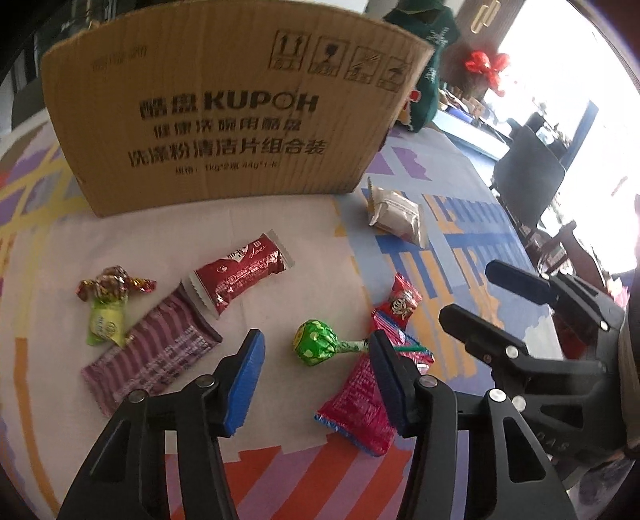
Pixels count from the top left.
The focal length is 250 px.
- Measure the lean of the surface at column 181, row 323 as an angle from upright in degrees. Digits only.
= 84
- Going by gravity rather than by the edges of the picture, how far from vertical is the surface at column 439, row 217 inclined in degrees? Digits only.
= 90
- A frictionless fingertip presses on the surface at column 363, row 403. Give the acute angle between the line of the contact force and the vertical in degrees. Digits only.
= 5
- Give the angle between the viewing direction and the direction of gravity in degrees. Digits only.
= 34
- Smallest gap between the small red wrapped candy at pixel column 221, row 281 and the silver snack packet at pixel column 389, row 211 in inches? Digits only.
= 3
